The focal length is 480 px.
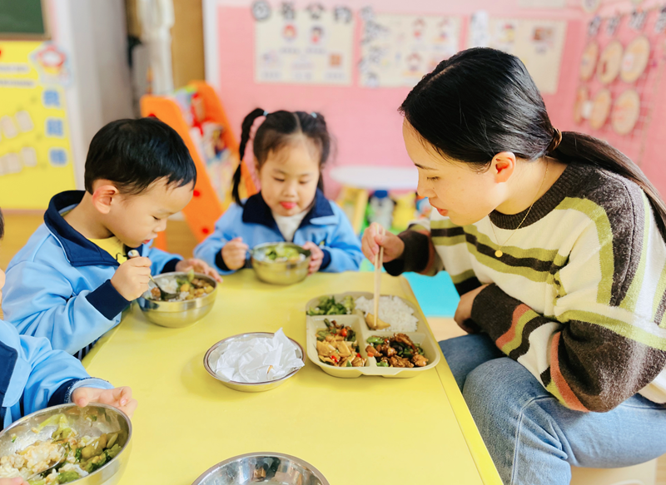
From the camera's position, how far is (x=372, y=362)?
93 cm

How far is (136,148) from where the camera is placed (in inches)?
43.3

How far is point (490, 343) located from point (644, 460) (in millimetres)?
400

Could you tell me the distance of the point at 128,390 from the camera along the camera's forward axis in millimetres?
763

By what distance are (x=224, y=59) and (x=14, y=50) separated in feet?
4.92

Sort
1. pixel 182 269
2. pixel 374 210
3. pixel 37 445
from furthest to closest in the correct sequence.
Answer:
pixel 374 210, pixel 182 269, pixel 37 445

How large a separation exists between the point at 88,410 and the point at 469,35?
12.6 ft

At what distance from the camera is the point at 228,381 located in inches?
33.5

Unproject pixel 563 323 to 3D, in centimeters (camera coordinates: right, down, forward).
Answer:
(48, 17, 101)

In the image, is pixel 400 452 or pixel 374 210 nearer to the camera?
pixel 400 452

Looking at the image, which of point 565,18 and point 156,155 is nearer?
point 156,155

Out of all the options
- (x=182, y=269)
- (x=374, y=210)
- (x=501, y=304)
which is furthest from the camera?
(x=374, y=210)

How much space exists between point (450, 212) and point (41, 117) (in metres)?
3.71

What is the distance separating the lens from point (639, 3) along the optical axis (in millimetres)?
2869

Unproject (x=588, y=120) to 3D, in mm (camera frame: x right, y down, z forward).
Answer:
(1836, -878, 3457)

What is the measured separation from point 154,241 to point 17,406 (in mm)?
2232

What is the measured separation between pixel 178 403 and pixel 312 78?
3412 millimetres

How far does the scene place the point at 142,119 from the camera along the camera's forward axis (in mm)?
1178

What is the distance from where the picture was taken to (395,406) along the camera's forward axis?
846 mm

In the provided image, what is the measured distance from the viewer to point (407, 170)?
3.84m

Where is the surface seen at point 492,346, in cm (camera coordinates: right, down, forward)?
(42, 27, 126)

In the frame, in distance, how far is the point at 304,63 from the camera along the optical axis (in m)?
3.81
